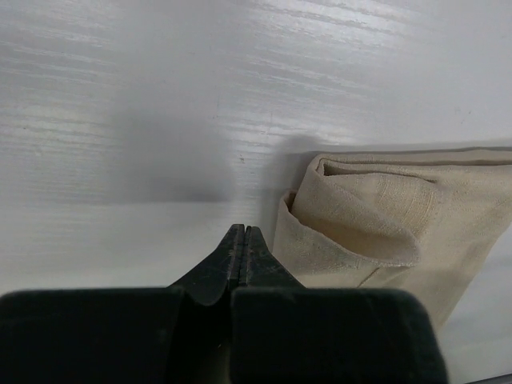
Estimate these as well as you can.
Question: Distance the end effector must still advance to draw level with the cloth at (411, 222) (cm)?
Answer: Roughly 3 centimetres.

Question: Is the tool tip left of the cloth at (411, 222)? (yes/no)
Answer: Yes

